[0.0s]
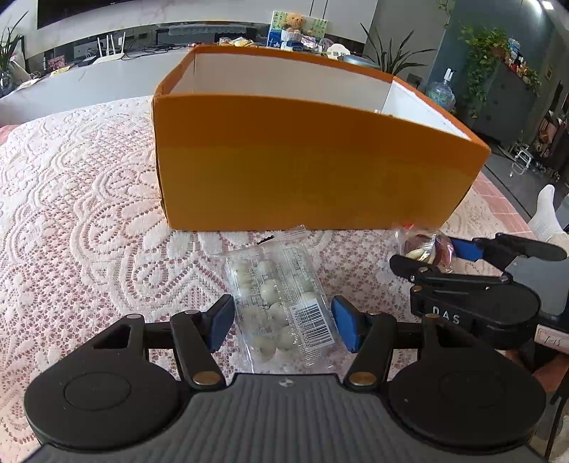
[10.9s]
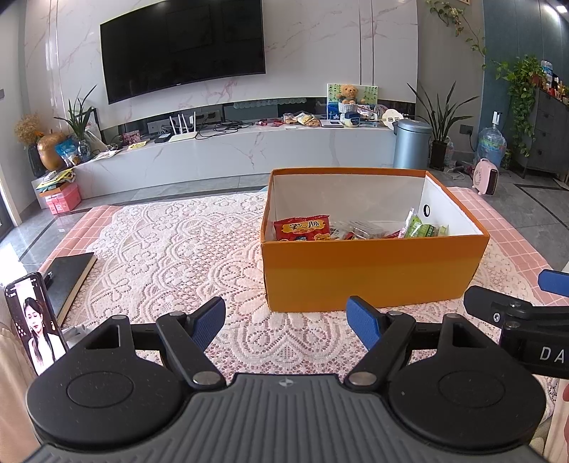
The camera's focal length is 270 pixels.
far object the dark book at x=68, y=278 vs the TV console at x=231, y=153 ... the TV console
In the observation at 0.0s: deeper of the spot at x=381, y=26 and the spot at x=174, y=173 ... the spot at x=381, y=26
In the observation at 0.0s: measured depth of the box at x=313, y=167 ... 0.183 m
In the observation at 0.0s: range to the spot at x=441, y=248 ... 0.205 m
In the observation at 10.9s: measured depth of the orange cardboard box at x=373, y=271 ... 0.296 m
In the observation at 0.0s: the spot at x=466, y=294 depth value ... 0.132 m
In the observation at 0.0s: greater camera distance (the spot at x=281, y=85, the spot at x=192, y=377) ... the spot at x=281, y=85
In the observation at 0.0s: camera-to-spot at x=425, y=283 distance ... 0.162 m
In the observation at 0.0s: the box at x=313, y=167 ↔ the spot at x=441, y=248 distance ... 0.132 m
